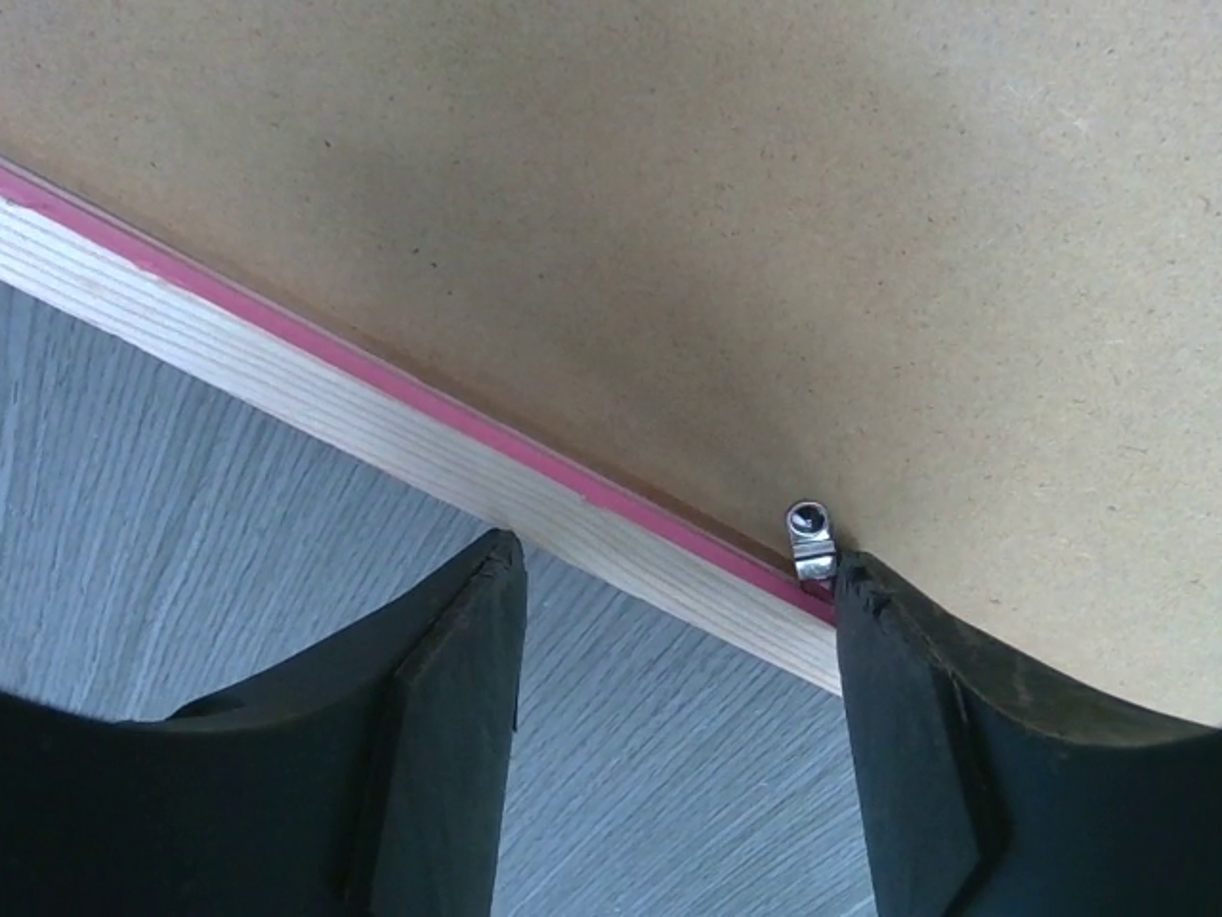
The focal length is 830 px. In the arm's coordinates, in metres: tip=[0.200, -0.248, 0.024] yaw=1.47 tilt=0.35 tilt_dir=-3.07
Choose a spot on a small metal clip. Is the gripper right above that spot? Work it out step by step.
Small metal clip: at (814, 541)
Where the gripper would land: (686, 561)
Error right in the image ~ 0.023 m
Error up in the image ~ 0.004 m
Image right, in the arm's axes = (cos(yaw), sin(yaw)) = (cos(1.47), sin(1.47)) = (0.101, 0.995)
Image up, in the arm's axes = (-sin(yaw), cos(yaw)) = (-0.995, 0.101)
Move = error right * image right + error up * image up = 0.023 * (0.101, 0.995) + 0.004 * (-0.995, 0.101) = (-0.002, 0.023) m
New position = tip + move = (0.200, -0.248) + (-0.002, 0.023) = (0.198, -0.225) m
Distance to move = sqrt((-0.002)**2 + 0.023**2) = 0.023 m
Lined up (within 0.02 m)? 0.023 >= 0.02, so no
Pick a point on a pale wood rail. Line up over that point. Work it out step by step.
Pale wood rail: at (277, 325)
Where the gripper would land: (686, 561)
Error right in the image ~ -0.063 m
Error up in the image ~ 0.045 m
Image right, in the arm's axes = (cos(yaw), sin(yaw)) = (cos(1.47), sin(1.47)) = (0.101, 0.995)
Image up, in the arm's axes = (-sin(yaw), cos(yaw)) = (-0.995, 0.101)
Move = error right * image right + error up * image up = -0.063 * (0.101, 0.995) + 0.045 * (-0.995, 0.101) = (-0.051, -0.058) m
New position = tip + move = (0.200, -0.248) + (-0.051, -0.058) = (0.149, -0.306) m
Distance to move = sqrt((-0.051)**2 + (-0.058)**2) = 0.077 m
Lined up to begin with (within 0.02 m)? 0.077 >= 0.02, so no
